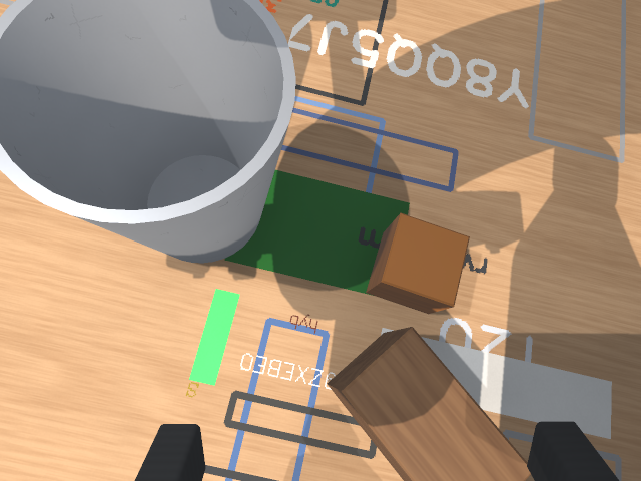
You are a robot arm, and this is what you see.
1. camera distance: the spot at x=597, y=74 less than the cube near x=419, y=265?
nope
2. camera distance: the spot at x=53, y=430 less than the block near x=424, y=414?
nope
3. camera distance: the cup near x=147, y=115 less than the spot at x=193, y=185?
yep
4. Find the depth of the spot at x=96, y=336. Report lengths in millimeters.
Close to 165 millimeters.
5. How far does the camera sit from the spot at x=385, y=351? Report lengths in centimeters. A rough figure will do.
Looks like 14 centimeters.
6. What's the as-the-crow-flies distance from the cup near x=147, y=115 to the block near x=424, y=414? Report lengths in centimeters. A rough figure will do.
About 14 centimeters apart.
